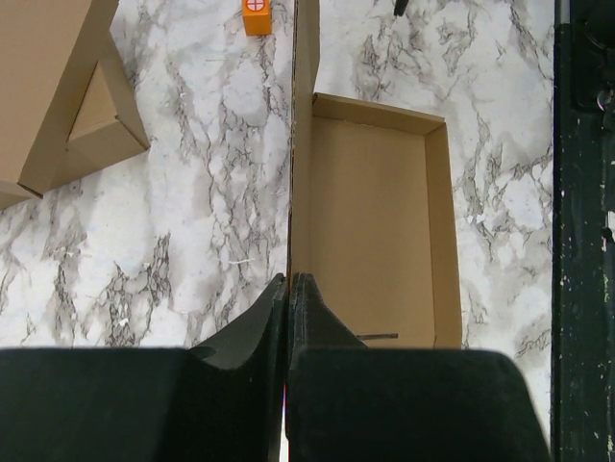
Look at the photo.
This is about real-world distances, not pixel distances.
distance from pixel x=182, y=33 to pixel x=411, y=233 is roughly 33.4 centimeters
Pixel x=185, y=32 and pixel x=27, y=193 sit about 24.5 centimeters from each other.
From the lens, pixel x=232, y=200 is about 37.5 centimeters away.
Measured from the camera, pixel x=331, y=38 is 41.8 centimeters away.
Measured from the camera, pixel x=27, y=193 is 29.5 centimeters away.
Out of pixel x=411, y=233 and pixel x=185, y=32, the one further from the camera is pixel x=185, y=32.
